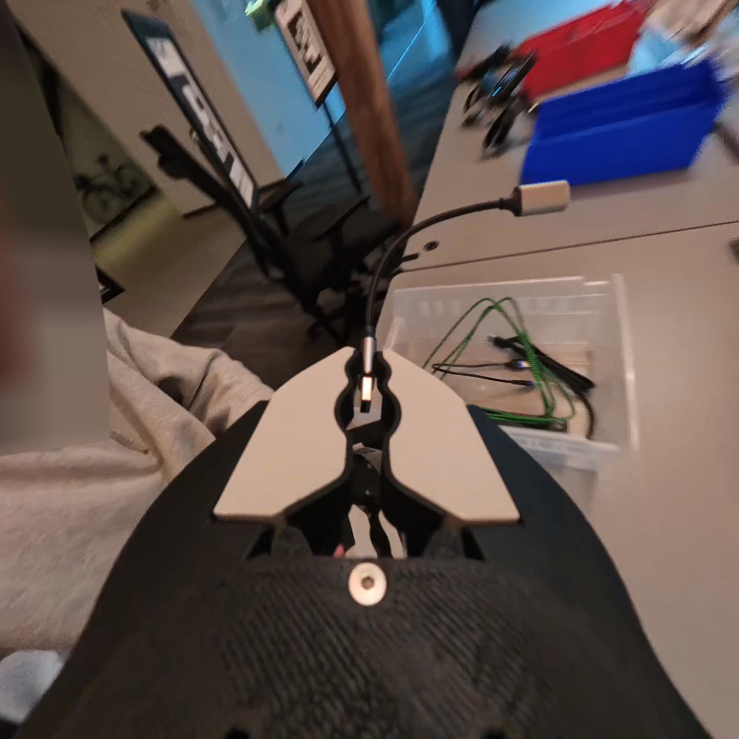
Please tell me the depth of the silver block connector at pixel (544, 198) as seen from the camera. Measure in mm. 115 mm.
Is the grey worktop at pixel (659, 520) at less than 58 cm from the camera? Yes.
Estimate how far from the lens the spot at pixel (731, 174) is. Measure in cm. 51.5 cm.
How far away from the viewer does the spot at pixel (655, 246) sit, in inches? 18.8 in.
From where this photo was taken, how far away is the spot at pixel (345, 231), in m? 1.243 m.
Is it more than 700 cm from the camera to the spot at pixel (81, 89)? No.
